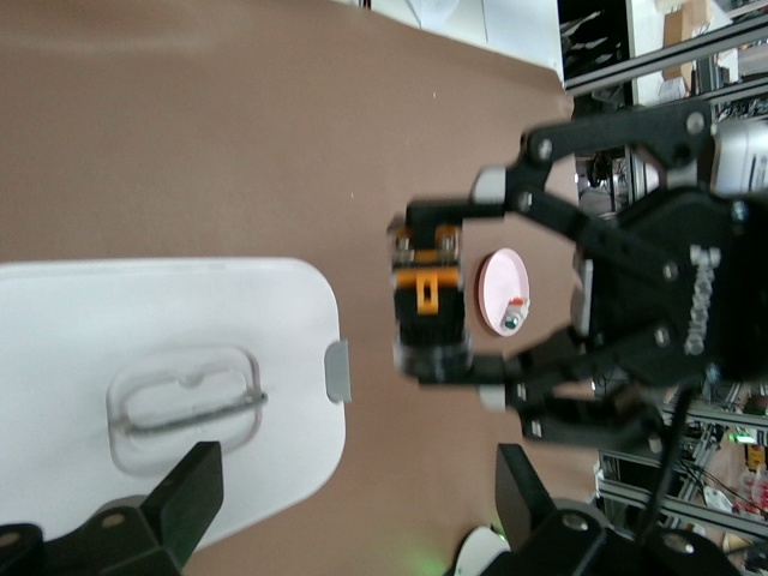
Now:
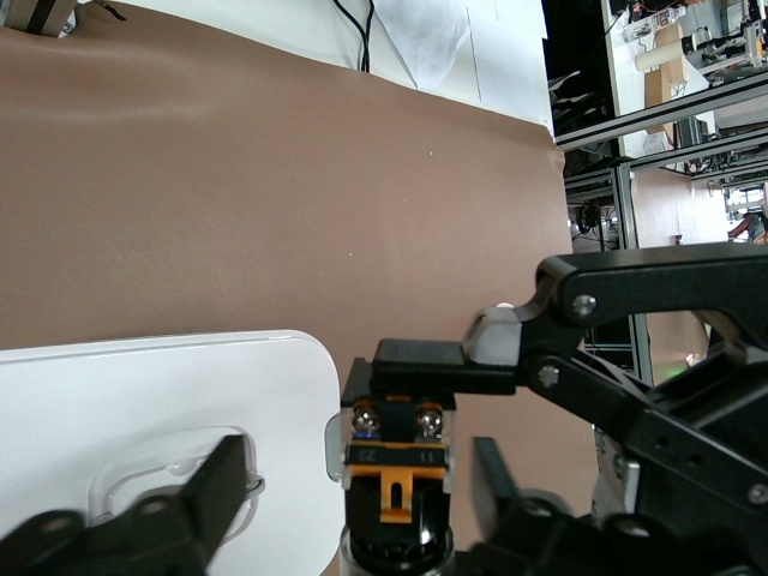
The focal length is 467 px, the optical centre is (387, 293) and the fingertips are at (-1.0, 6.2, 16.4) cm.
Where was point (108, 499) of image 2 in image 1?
[124, 405]
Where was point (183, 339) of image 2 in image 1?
[187, 262]
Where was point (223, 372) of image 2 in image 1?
[227, 295]
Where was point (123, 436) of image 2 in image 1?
[134, 349]
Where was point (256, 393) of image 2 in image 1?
[259, 316]
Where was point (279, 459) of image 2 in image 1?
[281, 379]
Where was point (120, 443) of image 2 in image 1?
[132, 355]
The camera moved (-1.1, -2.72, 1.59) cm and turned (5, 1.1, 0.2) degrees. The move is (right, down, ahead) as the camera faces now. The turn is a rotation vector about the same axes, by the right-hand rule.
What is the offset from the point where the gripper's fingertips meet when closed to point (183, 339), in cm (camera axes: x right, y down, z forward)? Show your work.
In image 1: (187, 262)
Lens distortion: small
Corrected for the turn = (187, 262) rotated by (-5, -1.1, -0.2) degrees = (177, 303)
Disparity in y = 303 - 339 = -36 px
Pixels from centre = 303 - 293 = 10 px
Depth = (focal length * move down - pixels from centre * move ahead) / disparity = (467 * (-2.72) - 10 * 1.59) / (-36) = (-1270.24 - 15.9) / (-36) = -1286.14 / (-36) = 35.7 cm
Right of the camera ~ -15.8 cm
Down from the camera ~ 3.5 cm
From the fingertips = (right, down, depth) - fingertips = (-15.8, 3.5, 35.7) - (-1.0, 6.2, 16.4) = (-14.8, -2.7, 19.3) cm
Between the fingers? no
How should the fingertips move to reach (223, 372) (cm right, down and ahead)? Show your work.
In image 1: (227, 295)
Lens distortion: small
Corrected for the turn = (227, 295) rotated by (-5, -1.1, -0.2) degrees = (216, 337)
Disparity in y = 337 - 372 = -35 px
Pixels from centre = 337 - 293 = 44 px
Depth = (focal length * move down - pixels from centre * move ahead) / disparity = (467 * (-2.72) - 44 * 1.59) / (-35) = (-1270.24 - 69.96) / (-35) = -1340.2 / (-35) = 38.3 cm
Right of the camera = (x - centre x) * depth / focal length = (223 - 387) * 38.3 / 467 = -13.5 cm
Down from the camera = (y - centre y) * depth / focal length = (372 - 293) * 38.3 / 467 = 6.5 cm
From the fingertips = (right, down, depth) - fingertips = (-13.5, 6.5, 38.3) - (-1.0, 6.2, 16.4) = (-12.5, 0.3, 21.9) cm
Between the fingers? no
